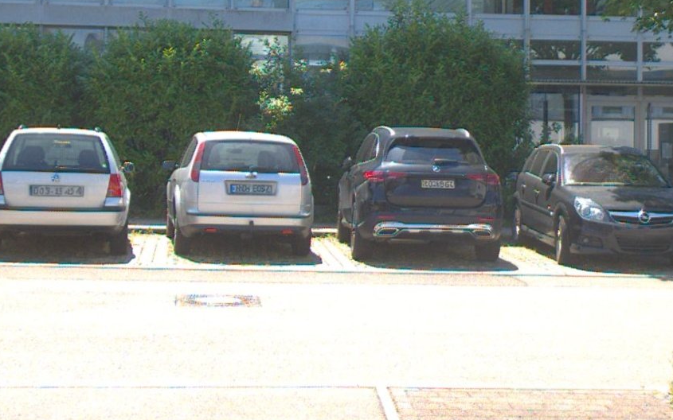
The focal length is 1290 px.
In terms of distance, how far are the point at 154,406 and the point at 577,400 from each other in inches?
99.4

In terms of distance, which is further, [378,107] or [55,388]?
[378,107]

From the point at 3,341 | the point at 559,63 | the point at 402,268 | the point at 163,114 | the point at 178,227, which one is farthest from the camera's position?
the point at 559,63

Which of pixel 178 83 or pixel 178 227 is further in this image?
pixel 178 83

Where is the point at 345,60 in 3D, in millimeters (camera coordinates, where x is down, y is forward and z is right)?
(-2868, 25836, 176)

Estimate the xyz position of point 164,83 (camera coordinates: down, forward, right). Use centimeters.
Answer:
(-197, 2124, -280)

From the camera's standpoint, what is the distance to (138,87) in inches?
835

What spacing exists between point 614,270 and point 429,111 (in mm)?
6661

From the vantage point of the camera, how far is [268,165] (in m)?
16.3

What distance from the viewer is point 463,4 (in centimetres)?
2747

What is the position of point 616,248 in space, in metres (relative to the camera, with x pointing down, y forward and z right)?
(0.46, 15.69, 3.44)

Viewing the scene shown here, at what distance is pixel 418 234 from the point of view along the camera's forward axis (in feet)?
51.5

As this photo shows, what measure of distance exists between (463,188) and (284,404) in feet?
27.8

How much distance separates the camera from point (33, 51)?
21.9m

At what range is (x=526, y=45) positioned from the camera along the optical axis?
85.6ft

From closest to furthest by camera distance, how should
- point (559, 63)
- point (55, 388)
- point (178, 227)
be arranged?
1. point (55, 388)
2. point (178, 227)
3. point (559, 63)

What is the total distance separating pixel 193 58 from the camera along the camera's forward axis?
21.3m

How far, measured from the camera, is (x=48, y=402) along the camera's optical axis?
7419mm

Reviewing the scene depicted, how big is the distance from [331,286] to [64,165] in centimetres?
368

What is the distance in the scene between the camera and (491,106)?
22.0m

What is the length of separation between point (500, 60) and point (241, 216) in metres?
8.00

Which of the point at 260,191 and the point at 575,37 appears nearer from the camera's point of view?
the point at 260,191

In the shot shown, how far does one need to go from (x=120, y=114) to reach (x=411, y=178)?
23.6 ft
